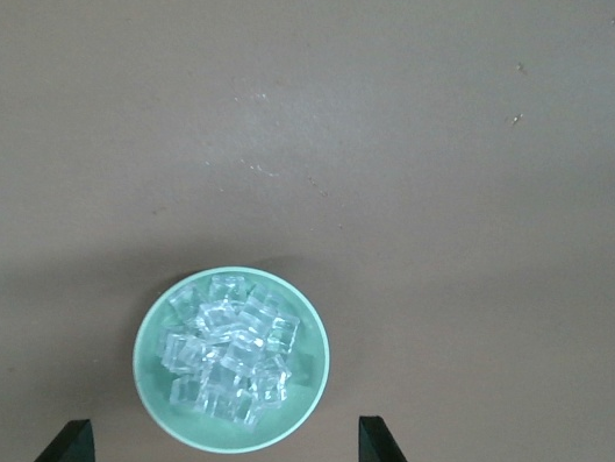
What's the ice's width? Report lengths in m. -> 0.10 metres
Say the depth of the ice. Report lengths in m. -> 0.31 metres
